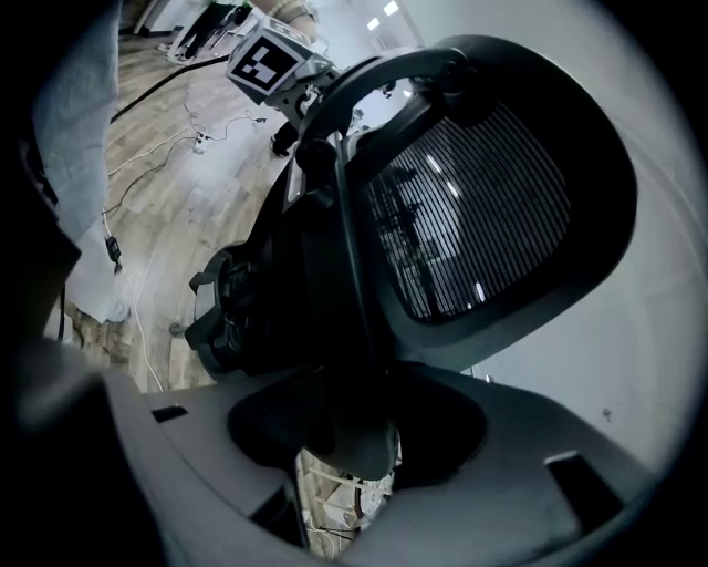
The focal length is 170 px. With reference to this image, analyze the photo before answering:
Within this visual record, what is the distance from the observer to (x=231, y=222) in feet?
3.230

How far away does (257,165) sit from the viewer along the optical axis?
130.6 cm

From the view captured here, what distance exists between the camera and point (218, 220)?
894 mm

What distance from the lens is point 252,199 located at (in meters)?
1.187

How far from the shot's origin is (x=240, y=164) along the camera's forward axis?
3.705ft
